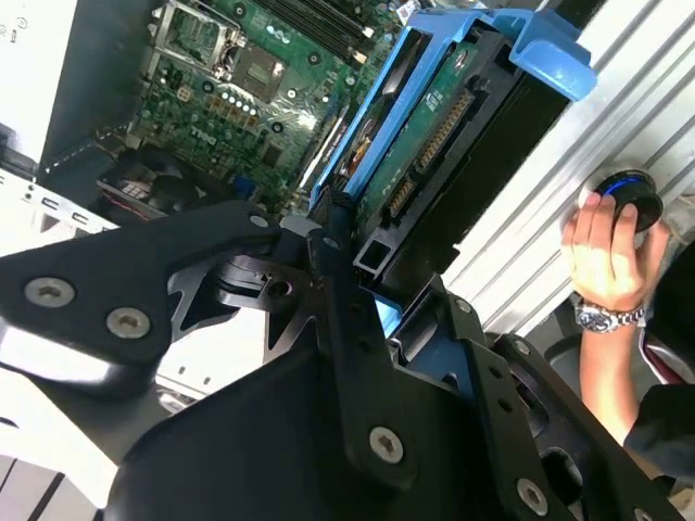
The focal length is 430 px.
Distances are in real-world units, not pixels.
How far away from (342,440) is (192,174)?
375 mm

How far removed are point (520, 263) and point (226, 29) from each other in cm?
41.0

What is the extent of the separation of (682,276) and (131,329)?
89.0 centimetres

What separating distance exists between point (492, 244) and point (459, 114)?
42.7cm

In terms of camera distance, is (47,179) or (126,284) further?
(47,179)

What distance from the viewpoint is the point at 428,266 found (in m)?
0.133

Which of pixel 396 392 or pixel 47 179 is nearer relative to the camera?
pixel 396 392

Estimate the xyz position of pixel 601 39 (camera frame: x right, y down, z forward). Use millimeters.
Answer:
(237, -204, 395)

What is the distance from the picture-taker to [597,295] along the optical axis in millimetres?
492

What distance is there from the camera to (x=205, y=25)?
37.9 centimetres

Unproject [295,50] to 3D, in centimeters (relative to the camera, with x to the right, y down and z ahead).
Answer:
(-4.5, -19.0, 39.2)

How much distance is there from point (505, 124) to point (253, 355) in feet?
1.859

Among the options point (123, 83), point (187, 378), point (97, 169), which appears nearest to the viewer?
point (97, 169)

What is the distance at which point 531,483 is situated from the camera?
0.070 meters

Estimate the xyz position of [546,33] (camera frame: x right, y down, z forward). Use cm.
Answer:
(4.7, -5.3, 10.0)

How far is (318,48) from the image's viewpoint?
390 millimetres

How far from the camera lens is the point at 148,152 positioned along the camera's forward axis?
37.8 centimetres

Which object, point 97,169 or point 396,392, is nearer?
point 396,392

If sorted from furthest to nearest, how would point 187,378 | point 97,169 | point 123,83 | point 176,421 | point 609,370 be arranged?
point 187,378
point 609,370
point 123,83
point 97,169
point 176,421

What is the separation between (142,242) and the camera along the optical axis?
0.275ft

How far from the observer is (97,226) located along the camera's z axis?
316mm

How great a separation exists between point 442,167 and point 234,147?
0.362 m

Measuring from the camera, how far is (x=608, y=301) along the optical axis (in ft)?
1.623
